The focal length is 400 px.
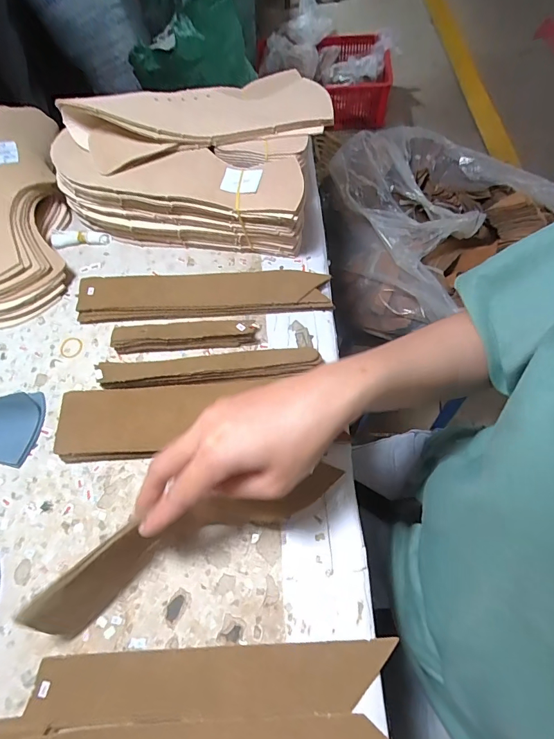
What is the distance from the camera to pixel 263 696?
10.40 inches

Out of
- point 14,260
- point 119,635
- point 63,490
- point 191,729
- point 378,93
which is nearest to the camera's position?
point 191,729

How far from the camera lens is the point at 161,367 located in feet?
1.161

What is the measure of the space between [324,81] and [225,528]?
210.7 centimetres

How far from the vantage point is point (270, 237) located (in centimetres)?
39.7

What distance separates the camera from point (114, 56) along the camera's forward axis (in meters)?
1.742

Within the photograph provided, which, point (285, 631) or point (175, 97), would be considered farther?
point (175, 97)

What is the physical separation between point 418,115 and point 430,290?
206.4 cm

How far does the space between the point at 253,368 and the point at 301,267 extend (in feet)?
0.447

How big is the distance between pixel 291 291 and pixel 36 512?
28.8 centimetres

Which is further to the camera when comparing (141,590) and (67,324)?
(67,324)

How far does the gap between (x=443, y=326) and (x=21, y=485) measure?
376mm

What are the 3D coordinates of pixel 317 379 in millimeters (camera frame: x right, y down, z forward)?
(25, 6, 250)

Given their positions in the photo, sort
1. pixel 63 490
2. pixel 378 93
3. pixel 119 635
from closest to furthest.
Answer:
pixel 119 635 → pixel 63 490 → pixel 378 93

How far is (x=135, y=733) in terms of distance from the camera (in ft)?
0.846

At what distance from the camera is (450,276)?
0.629m

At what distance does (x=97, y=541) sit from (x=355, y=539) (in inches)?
7.81

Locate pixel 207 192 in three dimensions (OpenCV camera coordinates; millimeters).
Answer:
(-63, -163, 371)

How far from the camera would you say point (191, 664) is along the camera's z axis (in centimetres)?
27.4

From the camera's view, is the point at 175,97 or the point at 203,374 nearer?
the point at 203,374

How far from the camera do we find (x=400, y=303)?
576 millimetres

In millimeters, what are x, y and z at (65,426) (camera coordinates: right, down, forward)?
(-175, 47, 333)

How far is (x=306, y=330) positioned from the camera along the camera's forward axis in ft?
1.265
